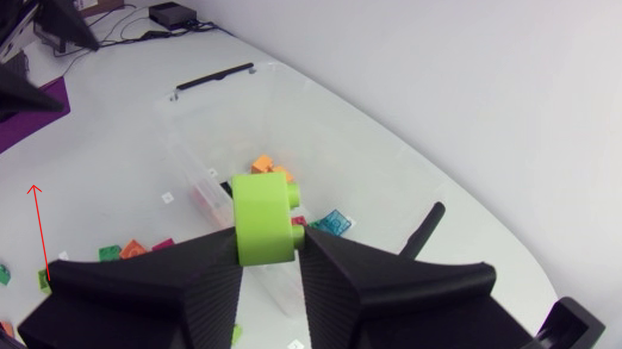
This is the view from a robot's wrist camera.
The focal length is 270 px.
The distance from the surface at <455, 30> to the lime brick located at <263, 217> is five hundred two millimetres.
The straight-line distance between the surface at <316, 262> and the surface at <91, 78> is eight hundred two millimetres.
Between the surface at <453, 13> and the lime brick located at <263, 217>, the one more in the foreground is the lime brick located at <263, 217>.
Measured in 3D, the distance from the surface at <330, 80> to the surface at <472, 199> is four hundred forty-two millimetres.
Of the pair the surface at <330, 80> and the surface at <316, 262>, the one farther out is the surface at <330, 80>.
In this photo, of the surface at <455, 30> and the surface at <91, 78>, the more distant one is the surface at <91, 78>.
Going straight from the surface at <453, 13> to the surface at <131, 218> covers six hundred thirty-eight millimetres.
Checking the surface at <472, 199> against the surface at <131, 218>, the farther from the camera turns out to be the surface at <472, 199>.
